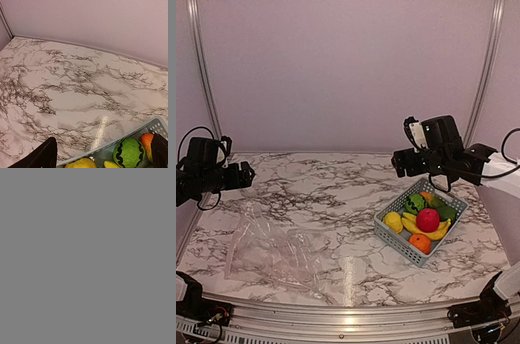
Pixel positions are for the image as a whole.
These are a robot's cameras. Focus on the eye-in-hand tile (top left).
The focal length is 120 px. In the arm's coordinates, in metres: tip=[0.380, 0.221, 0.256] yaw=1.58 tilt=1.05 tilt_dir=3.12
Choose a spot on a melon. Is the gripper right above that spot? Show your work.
Melon: at (129, 153)
Where the gripper would land: (99, 151)
Gap right in the picture ≈ 0.065 m
Gap up in the picture ≈ -0.009 m
Picture right, in the arm's axes = (cos(yaw), sin(yaw)) = (cos(1.58), sin(1.58)) = (-0.009, 1.000)
Picture up, in the arm's axes = (-sin(yaw), cos(yaw)) = (-1.000, -0.009)
Move = gap right * picture right + gap up * picture up = 0.065 * (-0.009, 1.000) + (-0.009) * (-1.000, -0.009) = (0.008, 0.065) m
New position = tip + move = (0.380, 0.221) + (0.008, 0.065) = (0.388, 0.286) m
Length of the move = sqrt(0.008^2 + 0.065^2) = 0.065 m
Lined up (within 0.02 m)? 0.065 >= 0.02, so no
